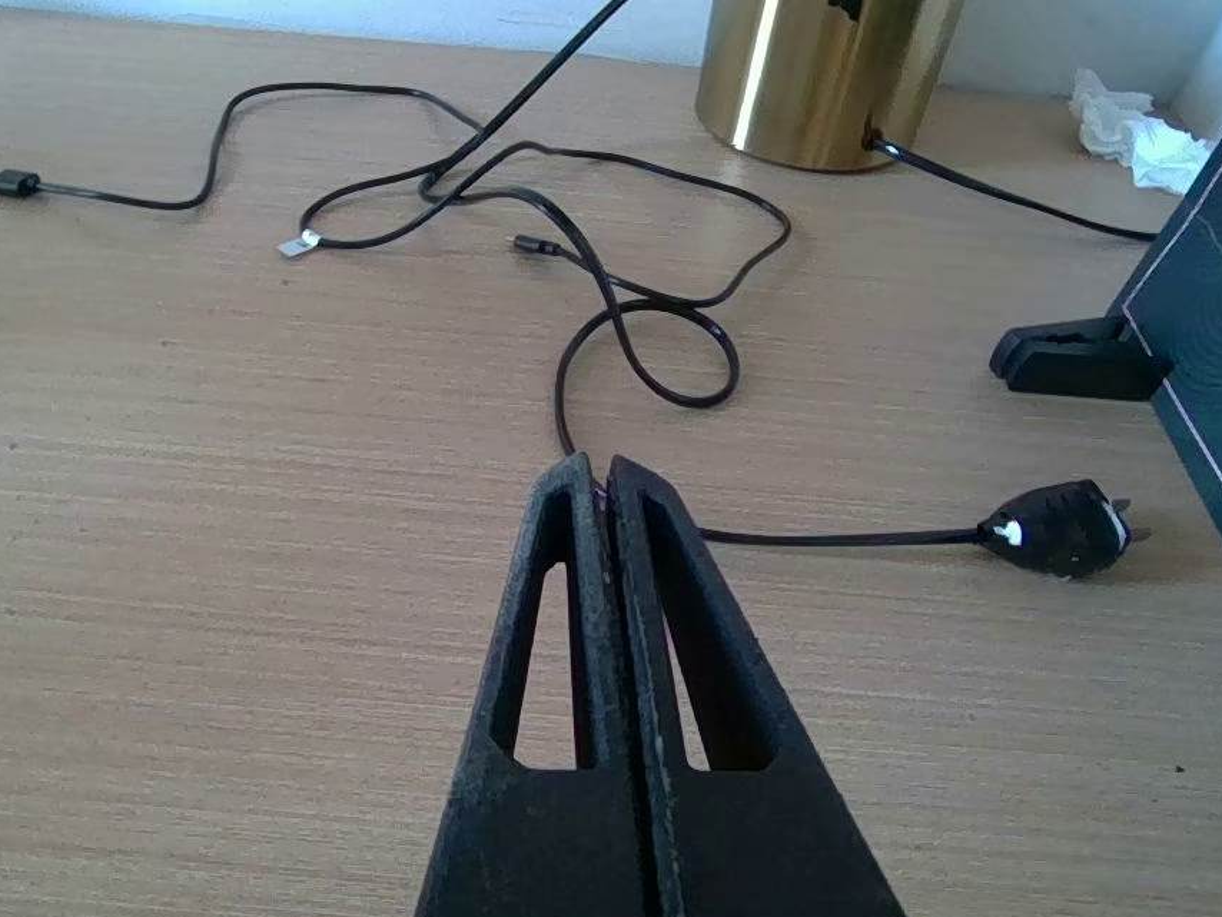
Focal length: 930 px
Width-wise, the black plug @ <1056, 531> comes in at 3 centimeters.
In real life, the black plug @ <1056, 531> is about 5 centimeters long.
From where the picture was taken, the black plug @ <1056, 531> is about 32 centimeters away.
